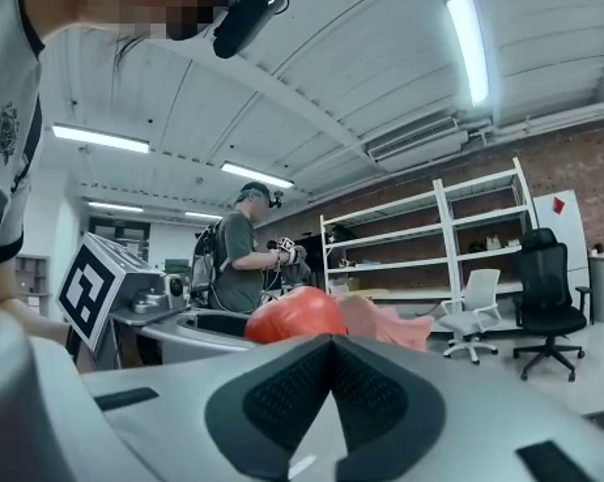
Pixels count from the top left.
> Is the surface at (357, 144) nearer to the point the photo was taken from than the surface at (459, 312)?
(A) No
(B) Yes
A
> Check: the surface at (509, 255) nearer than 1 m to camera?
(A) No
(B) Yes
A
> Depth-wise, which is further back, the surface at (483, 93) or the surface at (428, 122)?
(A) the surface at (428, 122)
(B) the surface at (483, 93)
A
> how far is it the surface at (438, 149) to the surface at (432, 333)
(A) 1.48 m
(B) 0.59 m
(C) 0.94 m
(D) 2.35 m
D
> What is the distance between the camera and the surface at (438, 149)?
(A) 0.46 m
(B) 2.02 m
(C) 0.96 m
B
